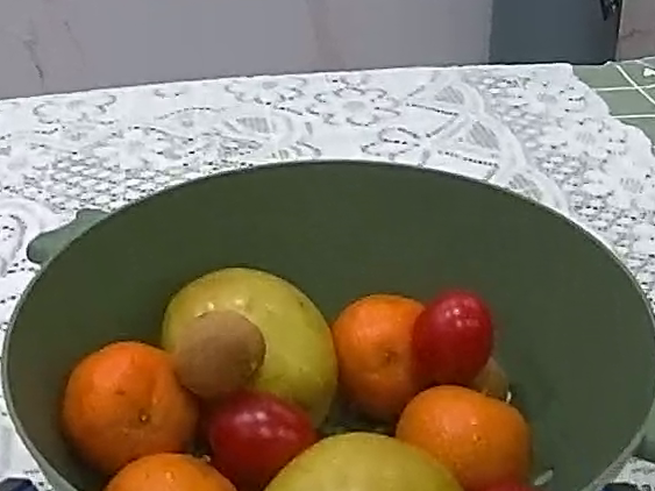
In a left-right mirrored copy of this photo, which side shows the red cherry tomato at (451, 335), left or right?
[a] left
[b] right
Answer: [a]
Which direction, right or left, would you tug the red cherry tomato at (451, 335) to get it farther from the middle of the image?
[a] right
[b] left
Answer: [a]
